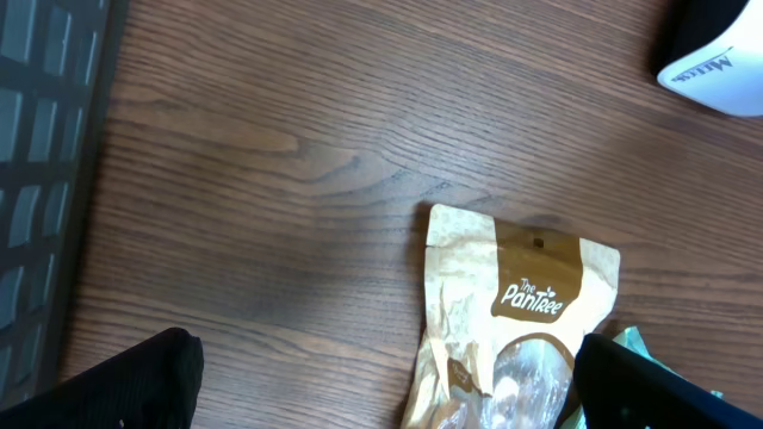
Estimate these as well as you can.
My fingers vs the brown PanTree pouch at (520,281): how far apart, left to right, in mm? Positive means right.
+84
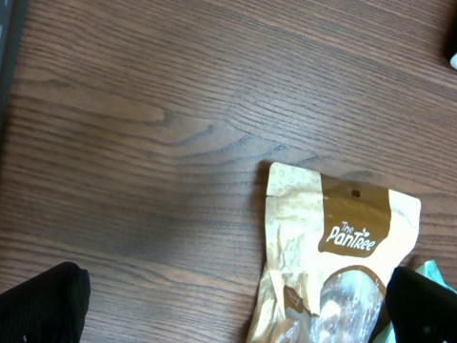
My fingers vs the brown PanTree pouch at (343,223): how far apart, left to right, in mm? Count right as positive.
+84
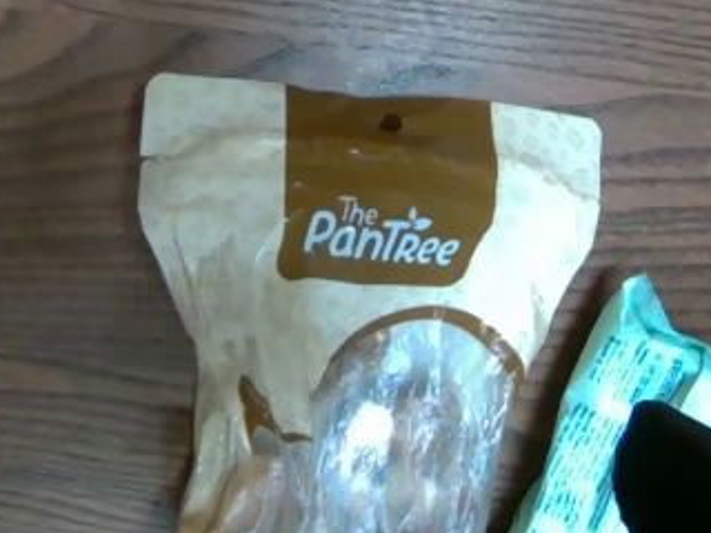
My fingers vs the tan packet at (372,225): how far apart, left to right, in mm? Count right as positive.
+35
